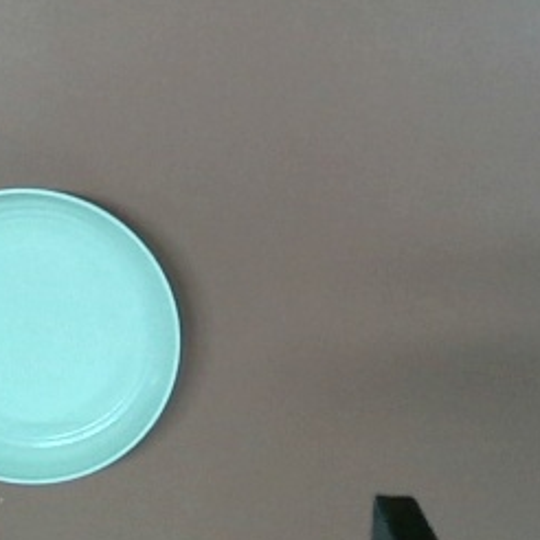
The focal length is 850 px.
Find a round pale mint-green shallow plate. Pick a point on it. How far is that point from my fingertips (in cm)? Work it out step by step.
Where the fingertips would meet: at (129, 514), depth: about 16.4 cm
Round pale mint-green shallow plate: at (27, 310), depth: about 56.9 cm
Ahead = object depth - fingertip depth = 56.9 - 16.4 = 40.5 cm
Right of the fingertips: about -9.5 cm
Down from the fingertips: about 1.1 cm
Distance = sqrt(ahead^2 + right^2 + down^2) = sqrt(40.5^2 + (-9.5)^2 + 1.1^2) = 41.6 cm
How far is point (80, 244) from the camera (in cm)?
56.0
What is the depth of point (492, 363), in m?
0.575
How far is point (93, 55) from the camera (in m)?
0.548
